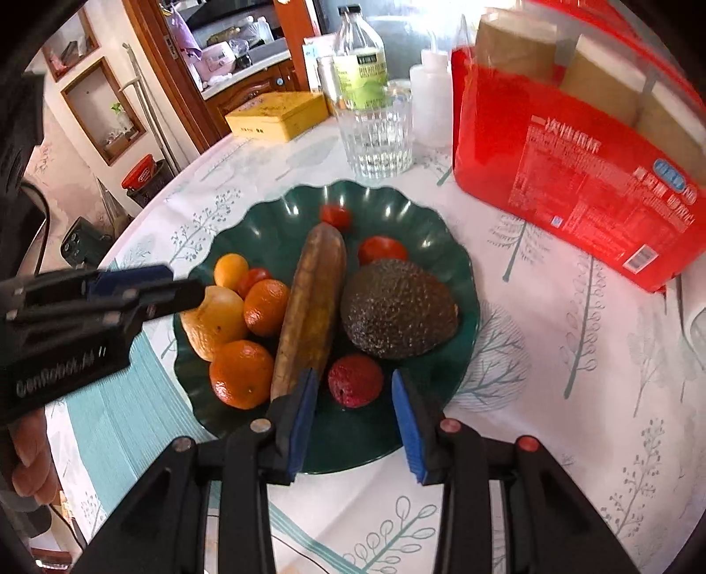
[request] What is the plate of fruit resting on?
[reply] A table with a leaf-patterned cloth
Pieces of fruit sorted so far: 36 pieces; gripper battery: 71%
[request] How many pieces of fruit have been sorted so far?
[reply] So far, 36 pieces of fruit have been sorted.
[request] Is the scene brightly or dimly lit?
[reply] Brightly lit
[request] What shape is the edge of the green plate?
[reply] The plate is round with a wavy, scalloped edge.
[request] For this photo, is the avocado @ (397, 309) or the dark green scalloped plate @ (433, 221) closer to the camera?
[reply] avocado
